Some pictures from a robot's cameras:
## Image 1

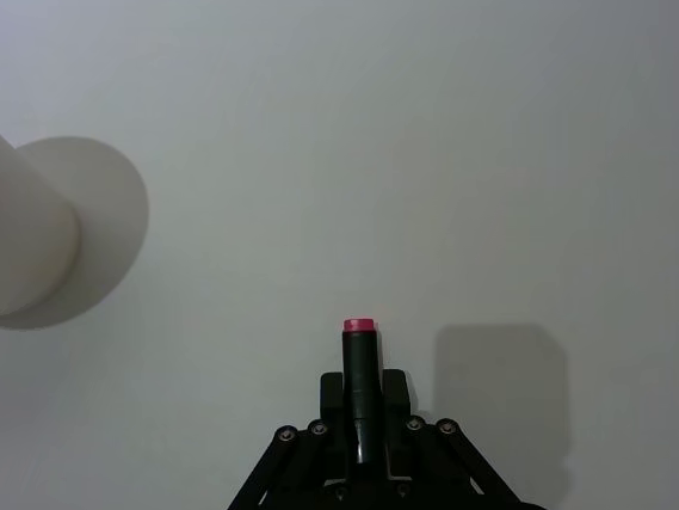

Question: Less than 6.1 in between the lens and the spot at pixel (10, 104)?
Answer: No

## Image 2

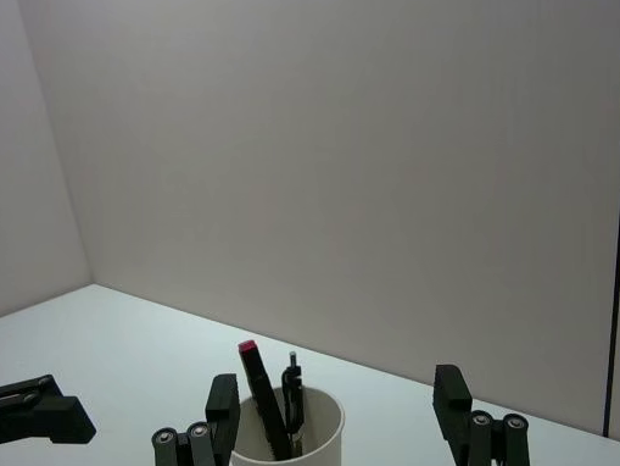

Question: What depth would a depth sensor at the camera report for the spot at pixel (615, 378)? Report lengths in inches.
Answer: 16.4

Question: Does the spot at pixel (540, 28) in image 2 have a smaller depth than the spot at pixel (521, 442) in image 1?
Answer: No

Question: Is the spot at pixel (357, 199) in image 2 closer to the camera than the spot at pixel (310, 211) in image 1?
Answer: No

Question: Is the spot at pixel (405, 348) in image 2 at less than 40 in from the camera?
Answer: Yes

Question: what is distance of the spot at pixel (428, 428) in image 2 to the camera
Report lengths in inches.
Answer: 18.9

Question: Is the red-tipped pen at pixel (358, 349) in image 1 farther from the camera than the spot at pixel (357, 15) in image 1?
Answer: No

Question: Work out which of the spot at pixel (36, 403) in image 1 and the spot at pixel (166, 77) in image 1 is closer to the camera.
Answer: spot at pixel (36, 403) in image 1

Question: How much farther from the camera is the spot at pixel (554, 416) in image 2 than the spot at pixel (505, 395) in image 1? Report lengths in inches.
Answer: 10.8

